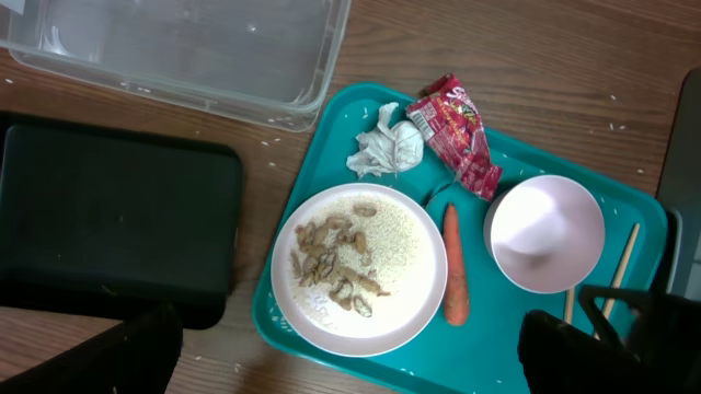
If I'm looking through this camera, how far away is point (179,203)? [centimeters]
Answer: Roughly 38.0 cm.
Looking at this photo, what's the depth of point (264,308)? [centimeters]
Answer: Roughly 39.0 cm.
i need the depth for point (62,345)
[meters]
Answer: Roughly 0.381 m.
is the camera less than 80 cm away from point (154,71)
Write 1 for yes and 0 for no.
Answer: 1
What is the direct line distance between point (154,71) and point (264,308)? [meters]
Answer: Roughly 0.279 m.
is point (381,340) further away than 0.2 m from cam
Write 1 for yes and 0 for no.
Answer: 1
